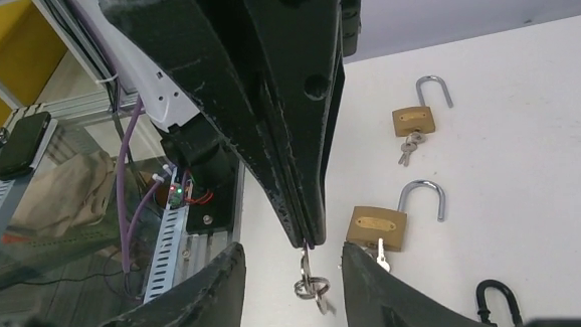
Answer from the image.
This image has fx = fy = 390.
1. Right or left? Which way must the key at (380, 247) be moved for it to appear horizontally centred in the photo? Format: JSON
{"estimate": "left"}
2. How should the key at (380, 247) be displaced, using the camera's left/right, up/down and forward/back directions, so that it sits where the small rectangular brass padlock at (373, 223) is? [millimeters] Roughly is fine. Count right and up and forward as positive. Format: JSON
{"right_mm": -6, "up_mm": 27, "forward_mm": 14}
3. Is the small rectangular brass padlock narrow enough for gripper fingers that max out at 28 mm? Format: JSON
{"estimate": false}
